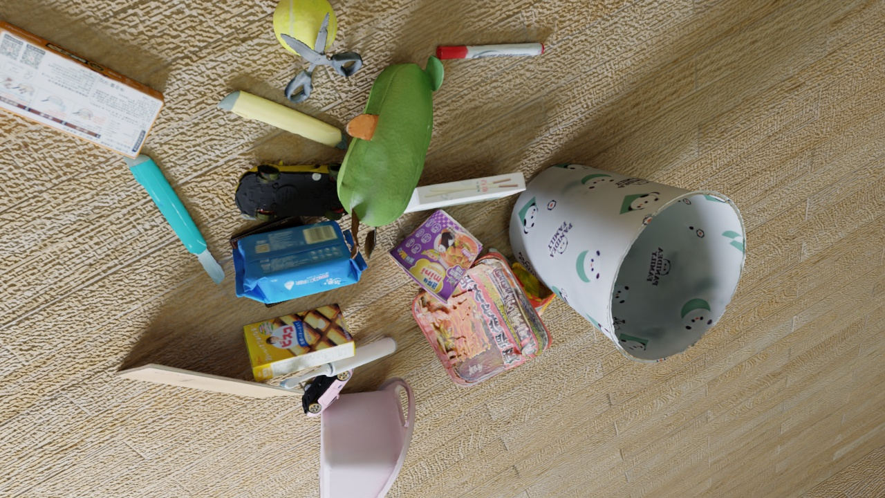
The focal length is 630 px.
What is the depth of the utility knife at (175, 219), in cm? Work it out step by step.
Edge pixels: (136, 157), (220, 283)
True size across the view ≈ 18.1 cm
Apparent size = √((220 − 136)² + (283 − 157)²) = 151 px
Depth = focal length × true size ÷ apparent size = 630 × 18.1 ÷ 151 = 75.5 cm
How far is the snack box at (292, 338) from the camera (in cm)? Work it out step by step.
Edge pixels: (248, 353), (348, 329)
True size across the view ≈ 14.4 cm
Apparent size = √((348 − 248)² + (353 − 329)²) = 103 px
Depth = focal length × true size ÷ apparent size = 630 × 14.4 ÷ 103 = 88.1 cm
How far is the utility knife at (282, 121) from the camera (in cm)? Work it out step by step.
Edge pixels: (219, 102), (347, 144)
True size across the view ≈ 15.8 cm
Apparent size = √((347 − 219)² + (144 − 102)²) = 135 px
Depth = focal length × true size ÷ apparent size = 630 × 15.8 ÷ 135 = 73.7 cm
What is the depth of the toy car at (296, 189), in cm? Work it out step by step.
Edge pixels: (234, 194), (336, 191)
True size across the view ≈ 12.6 cm
Apparent size = √((336 − 234)² + (194 − 191)²) = 102 px
Depth = focal length × true size ÷ apparent size = 630 × 12.6 ÷ 102 = 77.8 cm
